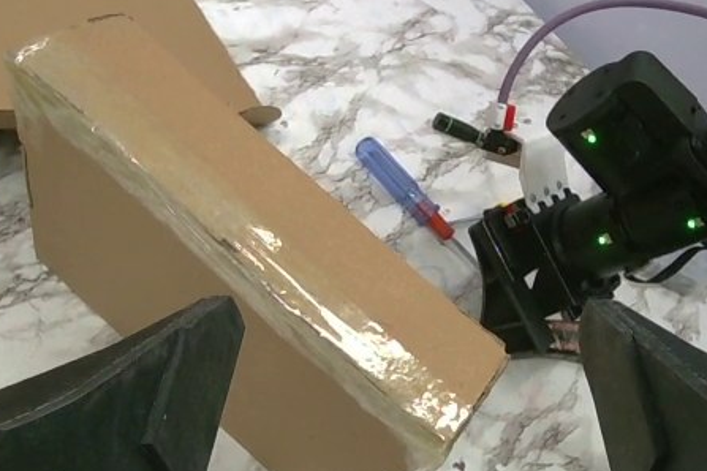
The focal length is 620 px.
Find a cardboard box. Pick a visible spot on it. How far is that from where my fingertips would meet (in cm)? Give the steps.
Where the fingertips would meet: at (408, 314), depth ~ 14.9 cm
Cardboard box: at (166, 204), depth ~ 26.7 cm
Forward = object depth - fingertip depth = 26.7 - 14.9 = 11.8 cm
Right of the fingertips ~ -11.0 cm
Down from the fingertips ~ -3.2 cm
Distance = sqrt(forward**2 + right**2 + down**2) = sqrt(11.8**2 + (-11.0)**2 + (-3.2)**2) = 16.4 cm
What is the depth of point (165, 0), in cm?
57.2
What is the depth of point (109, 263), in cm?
34.3
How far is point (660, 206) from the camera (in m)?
0.36
